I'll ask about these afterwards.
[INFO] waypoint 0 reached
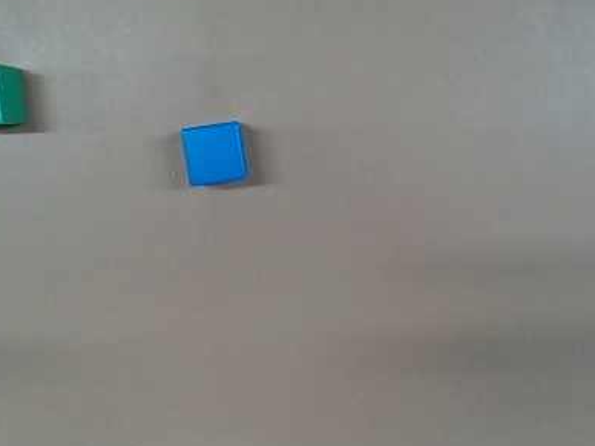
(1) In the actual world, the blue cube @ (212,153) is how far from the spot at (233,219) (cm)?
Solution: 8.2
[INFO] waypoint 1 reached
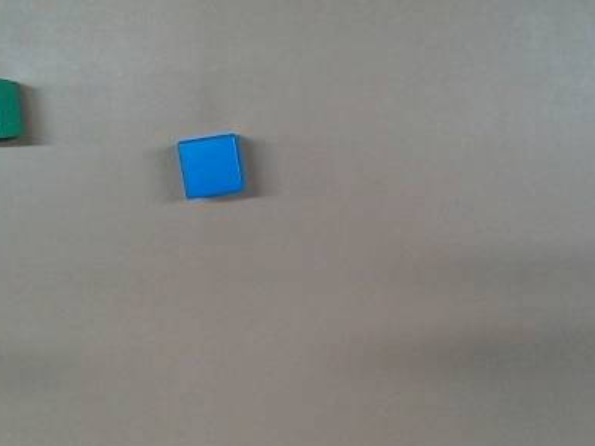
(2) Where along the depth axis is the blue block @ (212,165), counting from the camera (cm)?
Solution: 50.7
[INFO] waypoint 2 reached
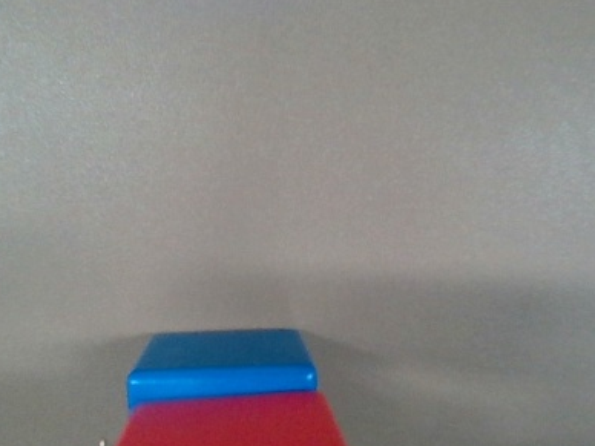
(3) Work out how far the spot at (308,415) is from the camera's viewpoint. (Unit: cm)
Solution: 13.9
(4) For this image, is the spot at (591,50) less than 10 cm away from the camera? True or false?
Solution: false
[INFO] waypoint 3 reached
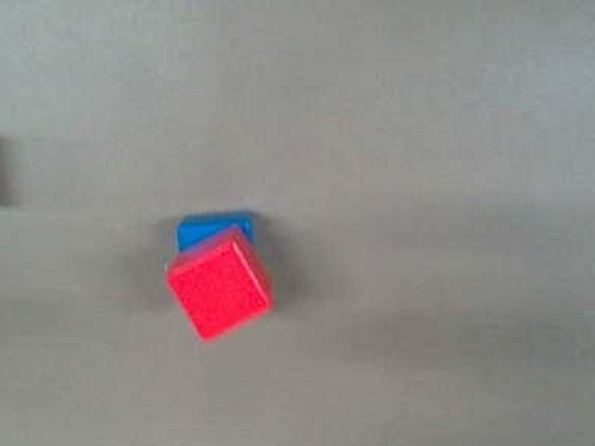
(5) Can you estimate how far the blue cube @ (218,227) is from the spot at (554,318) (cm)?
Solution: 27.1
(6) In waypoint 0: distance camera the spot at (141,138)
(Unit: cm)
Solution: 55.5
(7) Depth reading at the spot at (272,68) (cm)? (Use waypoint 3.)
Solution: 42.7
